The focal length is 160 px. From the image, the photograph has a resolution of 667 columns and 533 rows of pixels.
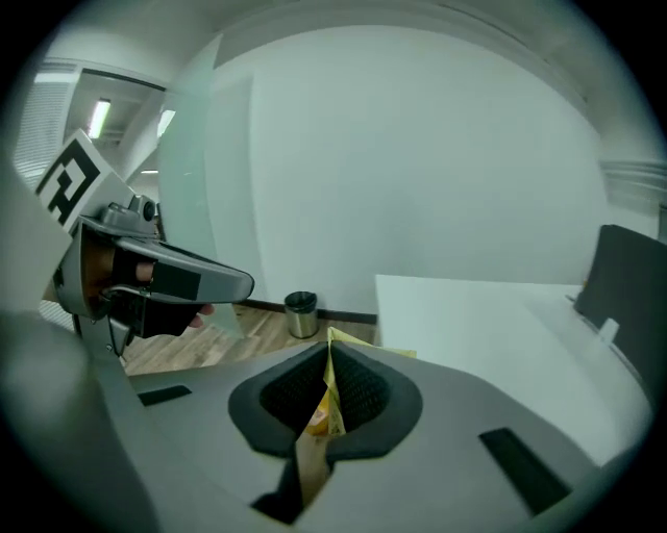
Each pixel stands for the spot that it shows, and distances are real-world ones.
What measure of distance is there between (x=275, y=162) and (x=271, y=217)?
40.4cm

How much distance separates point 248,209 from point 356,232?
878 mm

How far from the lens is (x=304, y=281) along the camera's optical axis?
4.140ft

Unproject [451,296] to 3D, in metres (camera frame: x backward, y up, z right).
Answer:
(-0.310, -0.077, 0.276)

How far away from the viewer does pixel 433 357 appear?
0.580ft

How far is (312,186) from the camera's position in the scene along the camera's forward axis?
1.007 m

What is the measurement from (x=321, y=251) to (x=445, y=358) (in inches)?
40.60

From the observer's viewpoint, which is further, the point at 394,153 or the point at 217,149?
the point at 217,149

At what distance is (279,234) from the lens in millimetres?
1173

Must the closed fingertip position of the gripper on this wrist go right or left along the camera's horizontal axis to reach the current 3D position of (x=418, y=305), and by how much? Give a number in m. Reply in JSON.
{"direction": "right", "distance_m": 0.182}

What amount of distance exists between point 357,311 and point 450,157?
4.326 feet

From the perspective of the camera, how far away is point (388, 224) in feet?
3.262

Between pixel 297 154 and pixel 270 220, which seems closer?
pixel 297 154

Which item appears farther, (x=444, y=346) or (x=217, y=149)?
(x=217, y=149)

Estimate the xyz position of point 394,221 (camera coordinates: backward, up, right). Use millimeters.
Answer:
(-978, 276, 408)

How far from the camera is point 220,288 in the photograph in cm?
11.2

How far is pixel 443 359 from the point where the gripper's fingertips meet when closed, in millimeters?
190

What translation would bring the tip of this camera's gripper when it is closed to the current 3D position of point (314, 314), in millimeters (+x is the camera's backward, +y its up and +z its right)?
(-1033, -335, -129)

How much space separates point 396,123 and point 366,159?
1.060 ft

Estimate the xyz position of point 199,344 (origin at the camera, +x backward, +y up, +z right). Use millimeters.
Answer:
(-968, -659, -1077)

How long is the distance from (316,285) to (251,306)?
2.516 ft

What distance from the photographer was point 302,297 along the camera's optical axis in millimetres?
1222

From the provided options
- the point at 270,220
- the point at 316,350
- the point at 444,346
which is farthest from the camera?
the point at 270,220

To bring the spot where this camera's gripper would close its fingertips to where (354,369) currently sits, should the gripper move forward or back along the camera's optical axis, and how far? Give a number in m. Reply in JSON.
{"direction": "back", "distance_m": 0.027}

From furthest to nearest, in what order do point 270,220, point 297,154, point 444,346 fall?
point 270,220, point 297,154, point 444,346

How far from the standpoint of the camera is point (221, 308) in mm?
1046

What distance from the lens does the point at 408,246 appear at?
3.326ft
